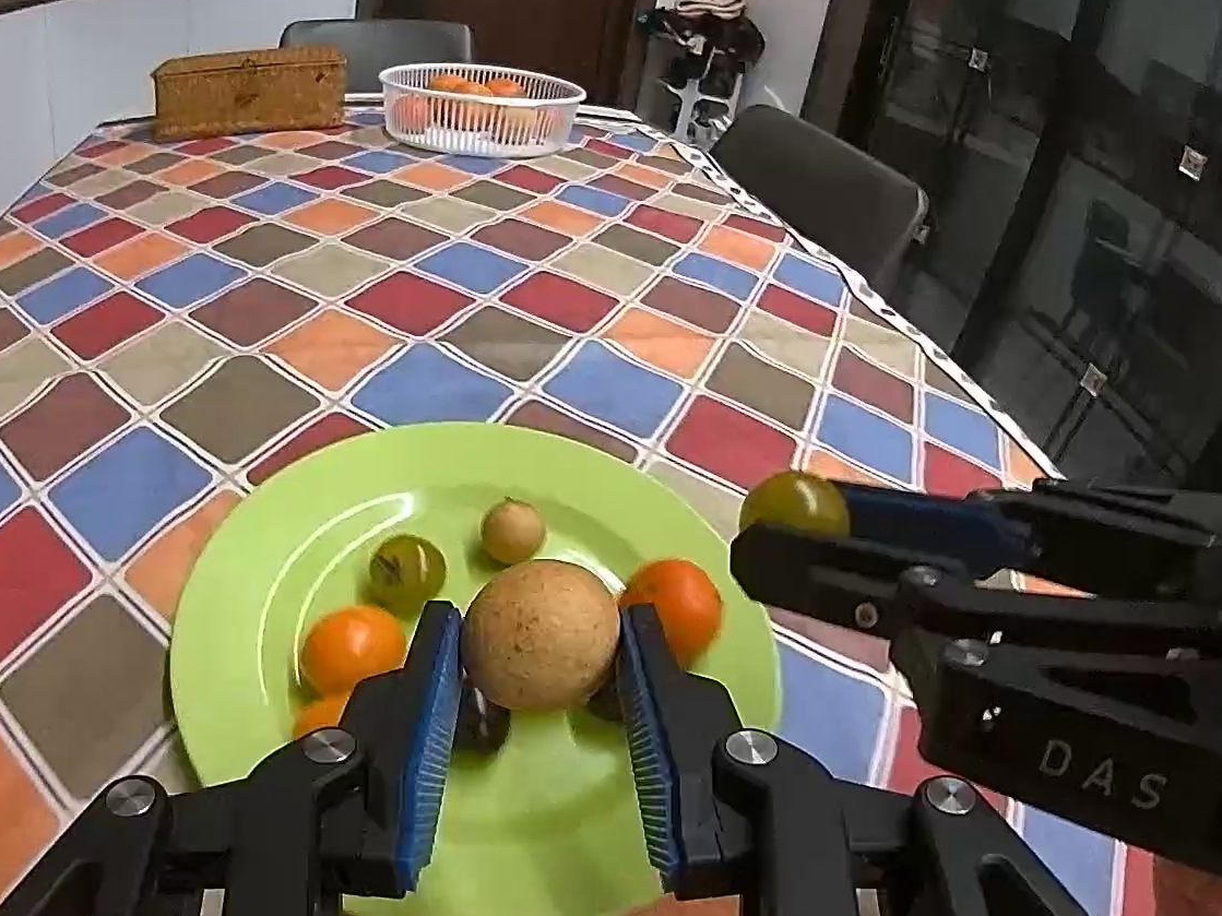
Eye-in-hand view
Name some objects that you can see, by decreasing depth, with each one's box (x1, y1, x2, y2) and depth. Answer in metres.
- black chair: [281, 20, 475, 93]; 1.005 m
- white plastic basket: [379, 63, 586, 158]; 0.727 m
- brown wicker box: [153, 46, 346, 141]; 0.711 m
- black chair: [712, 105, 927, 292]; 0.618 m
- orange fruit: [618, 558, 723, 667]; 0.224 m
- orange fruit: [299, 605, 406, 694]; 0.201 m
- dark purple fruit: [453, 681, 511, 756]; 0.195 m
- orange fruit: [293, 690, 351, 739]; 0.179 m
- small beige ball: [462, 559, 619, 710]; 0.104 m

